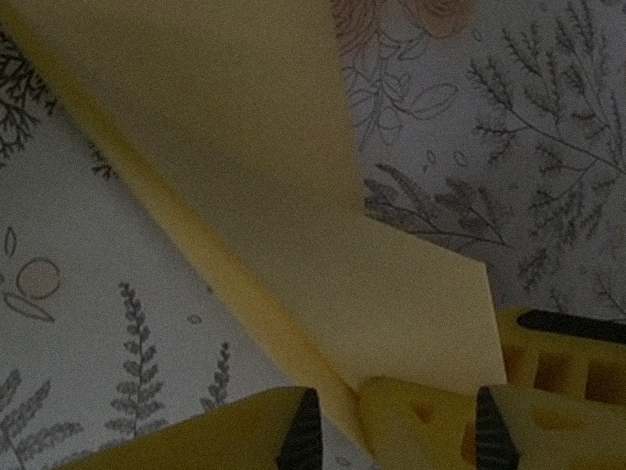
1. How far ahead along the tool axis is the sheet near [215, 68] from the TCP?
approx. 6.6 cm
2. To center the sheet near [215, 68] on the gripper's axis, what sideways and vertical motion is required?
3.6 cm left, then 2.6 cm up
